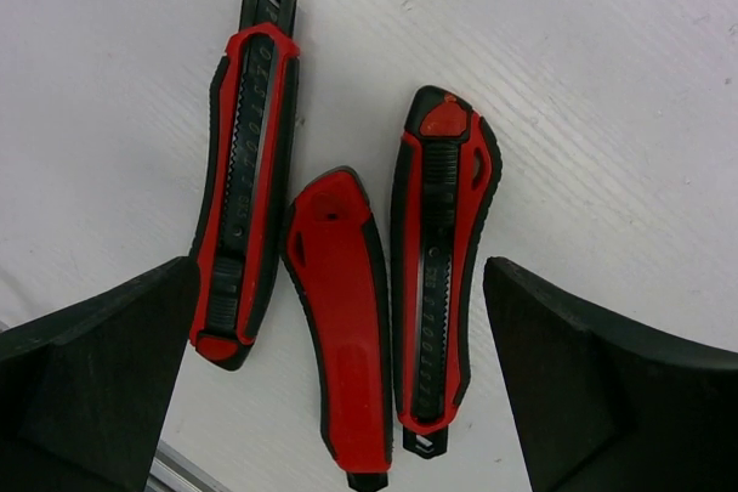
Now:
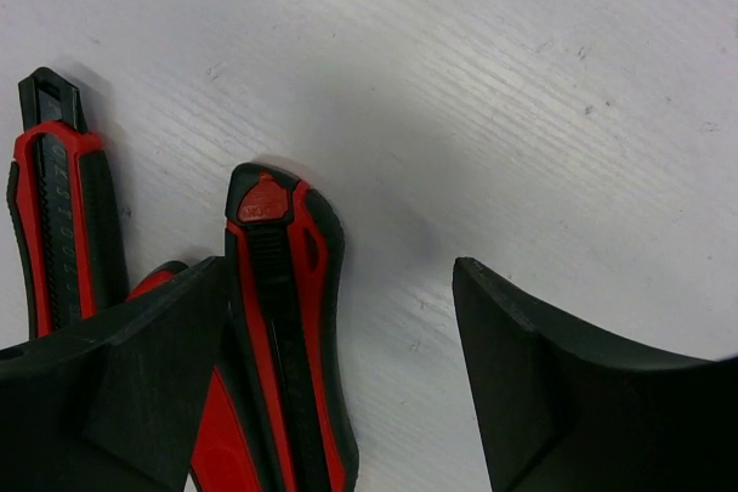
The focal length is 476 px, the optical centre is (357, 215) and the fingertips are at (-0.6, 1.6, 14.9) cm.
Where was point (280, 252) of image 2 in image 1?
[450, 166]
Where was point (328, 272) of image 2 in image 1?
[487, 190]
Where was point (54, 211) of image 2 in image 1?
[247, 107]
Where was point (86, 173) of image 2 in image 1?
[289, 74]
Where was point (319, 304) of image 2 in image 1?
[474, 218]
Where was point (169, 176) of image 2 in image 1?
[347, 92]
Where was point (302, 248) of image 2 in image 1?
[470, 165]
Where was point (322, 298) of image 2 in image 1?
[477, 213]
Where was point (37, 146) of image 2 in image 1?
[247, 45]
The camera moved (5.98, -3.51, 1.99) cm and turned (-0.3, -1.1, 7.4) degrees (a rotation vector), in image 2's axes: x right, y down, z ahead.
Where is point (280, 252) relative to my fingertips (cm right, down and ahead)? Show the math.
Same point in image 1: (450, 166)
Lens distortion: small
With the camera's turn undone = (450, 166) rotated by (0.3, 1.1, -7.4) degrees = (452, 151)
Shift in x = 452 - 280 = 172 px
Pixels from centre = 452 - 357 = 95 px
Depth = (focal length * move right - pixels from centre * move ahead) / shift = (476 * 5.98 - 95 * 1.99) / 172 = (2846.48 - 189.05) / 172 = 2657.43 / 172 = 15.5 cm
Right of the camera = (x - centre x) * depth / focal length = (280 - 357) * 15.5 / 476 = -2.5 cm
Down from the camera = (y - centre y) * depth / focal length = (252 - 215) * 15.5 / 476 = 1.2 cm
Offset = (right, down, depth) - fingertips = (-2.5, 1.2, 15.5) - (-0.6, 1.6, 14.9) = (-1.9, -0.4, 0.6) cm
Between the fingers? maybe
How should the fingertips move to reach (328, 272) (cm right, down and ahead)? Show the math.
Same point in image 1: (487, 190)
Lens distortion: small
With the camera's turn undone = (487, 190) rotated by (0.3, 1.1, -7.4) degrees = (492, 170)
Shift in x = 492 - 328 = 164 px
Pixels from centre = 492 - 357 = 135 px
Depth = (focal length * move right - pixels from centre * move ahead) / shift = (476 * 5.98 - 135 * 1.99) / 164 = (2846.48 - 268.65) / 164 = 2577.83 / 164 = 15.7 cm
Right of the camera = (x - centre x) * depth / focal length = (328 - 357) * 15.7 / 476 = -1.0 cm
Down from the camera = (y - centre y) * depth / focal length = (272 - 215) * 15.7 / 476 = 1.9 cm
Offset = (right, down, depth) - fingertips = (-1.0, 1.9, 15.7) - (-0.6, 1.6, 14.9) = (-0.4, 0.3, 0.8) cm
Between the fingers? yes
